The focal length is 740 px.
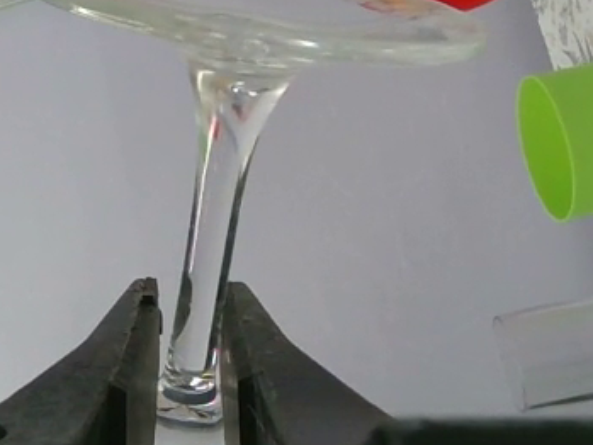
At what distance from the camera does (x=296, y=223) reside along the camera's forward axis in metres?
0.91

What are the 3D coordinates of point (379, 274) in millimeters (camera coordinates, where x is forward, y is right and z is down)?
(892, 95, 61)

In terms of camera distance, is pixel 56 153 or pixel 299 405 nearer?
pixel 299 405

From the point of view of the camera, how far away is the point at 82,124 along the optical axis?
0.96m

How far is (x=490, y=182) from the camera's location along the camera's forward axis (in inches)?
35.44

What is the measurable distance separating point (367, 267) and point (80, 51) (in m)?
0.48

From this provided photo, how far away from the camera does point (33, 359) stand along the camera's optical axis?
91.5cm

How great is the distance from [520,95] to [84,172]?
25.81 inches

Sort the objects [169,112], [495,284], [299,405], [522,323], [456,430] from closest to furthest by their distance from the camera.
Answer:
[456,430] < [299,405] < [522,323] < [495,284] < [169,112]

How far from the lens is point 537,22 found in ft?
3.04

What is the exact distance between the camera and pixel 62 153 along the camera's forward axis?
0.96 meters

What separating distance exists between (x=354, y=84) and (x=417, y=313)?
29.2cm

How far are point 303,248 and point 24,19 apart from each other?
0.51m

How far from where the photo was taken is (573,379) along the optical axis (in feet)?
1.30

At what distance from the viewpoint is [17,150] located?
965 millimetres

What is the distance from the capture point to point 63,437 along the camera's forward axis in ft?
0.23

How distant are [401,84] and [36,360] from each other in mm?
580

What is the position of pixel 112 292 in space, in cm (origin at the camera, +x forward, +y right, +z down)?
(92.0, -23.6, 9.0)

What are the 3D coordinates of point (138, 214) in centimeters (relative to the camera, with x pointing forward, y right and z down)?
(93.4, -20.6, -1.0)

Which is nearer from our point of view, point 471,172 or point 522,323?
point 522,323

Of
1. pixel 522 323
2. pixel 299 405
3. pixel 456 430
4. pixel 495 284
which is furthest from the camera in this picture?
pixel 495 284

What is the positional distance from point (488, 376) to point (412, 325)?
9.8cm
